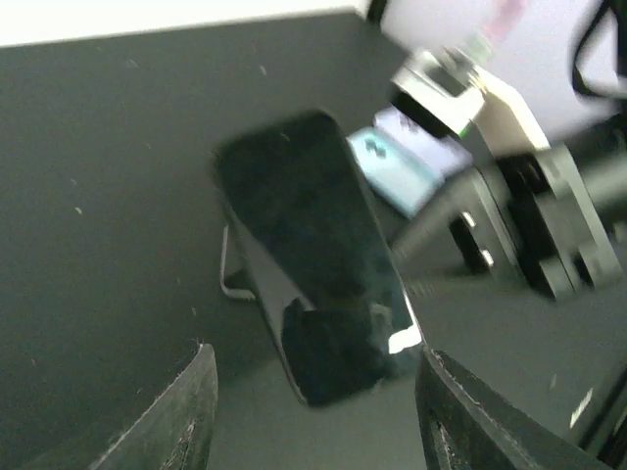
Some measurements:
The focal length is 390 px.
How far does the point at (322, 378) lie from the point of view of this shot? ~198 mm.
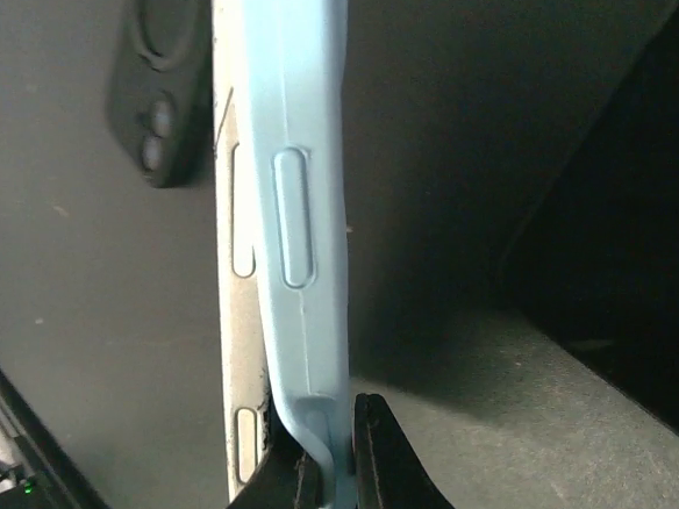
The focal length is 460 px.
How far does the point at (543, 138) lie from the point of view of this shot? ~108 mm.
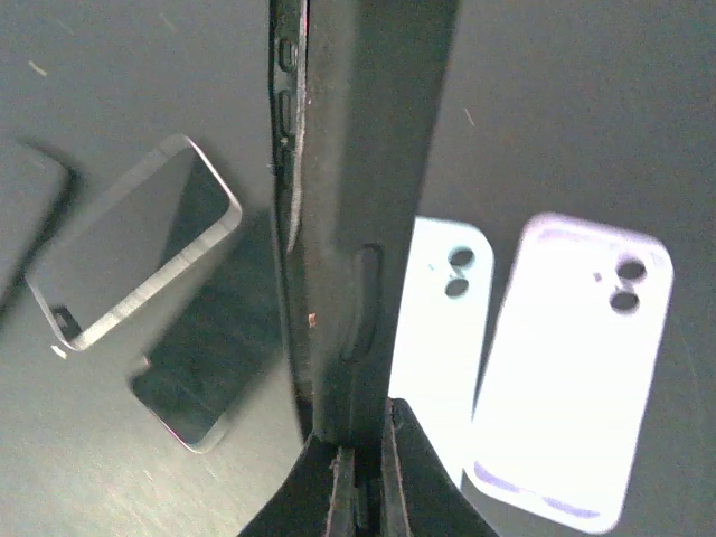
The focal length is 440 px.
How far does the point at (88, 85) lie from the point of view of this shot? ~320 mm.
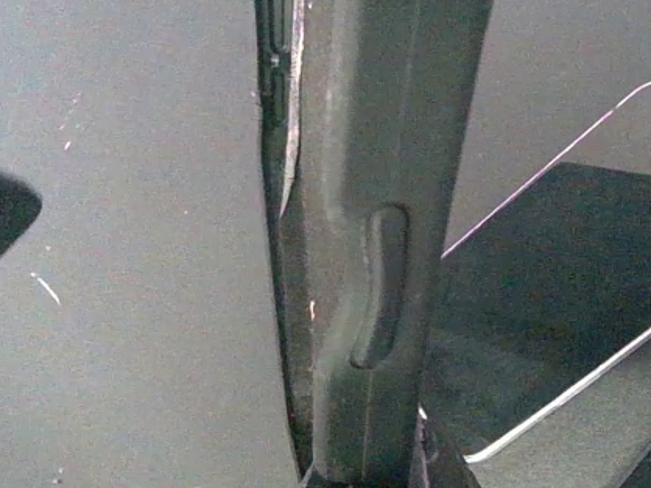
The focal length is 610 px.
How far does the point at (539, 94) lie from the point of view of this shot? ~245 mm.
